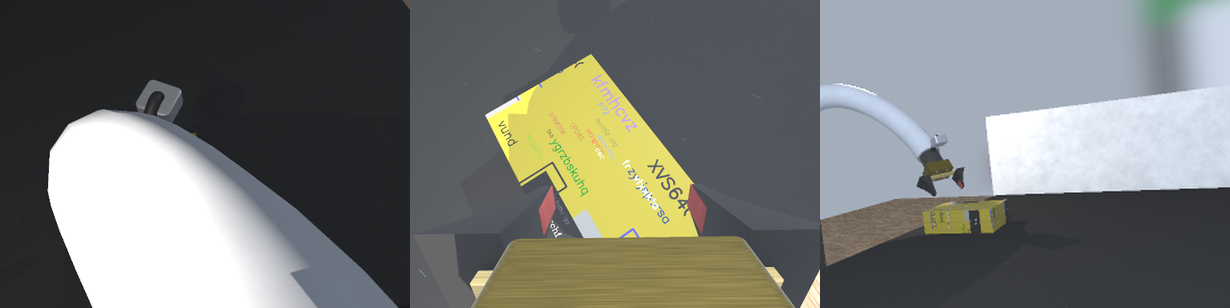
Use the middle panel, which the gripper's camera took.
**Determine the distance from the surface at (x=582, y=88) to the box @ (x=593, y=158).**
~3.0 inches

**The surface at (x=812, y=78) farther than the box @ (x=593, y=158) by?**
3.2 inches more distance.

**Estimate how far from the lens the surface at (x=779, y=65) is.**
11.0 inches or so.

**What is the distance between the camera and the surface at (x=582, y=88)?**
I'd say 8.4 inches.

**Report the depth value at the surface at (x=429, y=57).**
About 12.7 inches.

**What's the distance from my viewpoint to the surface at (x=761, y=18)?**
I'd say 12.0 inches.

